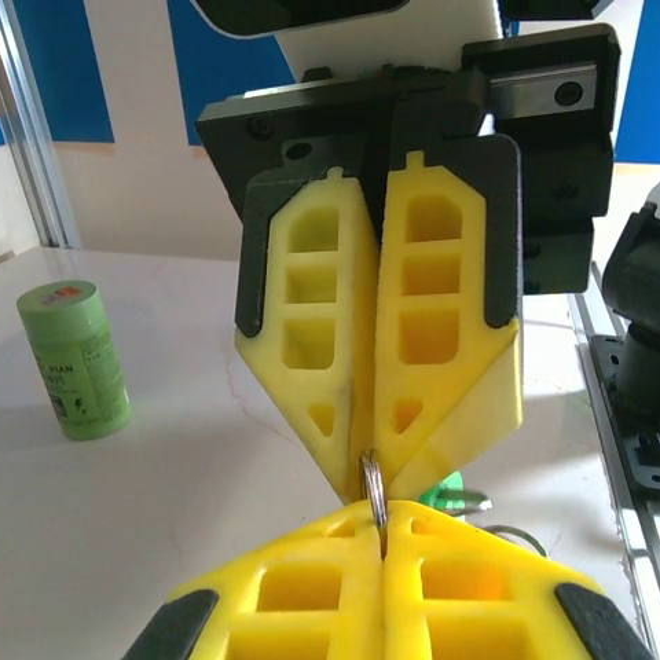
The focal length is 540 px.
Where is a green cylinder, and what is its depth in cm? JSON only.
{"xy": [63, 316], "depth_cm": 34.8}
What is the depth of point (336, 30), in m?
0.12
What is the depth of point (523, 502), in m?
0.34
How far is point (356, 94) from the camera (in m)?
0.12
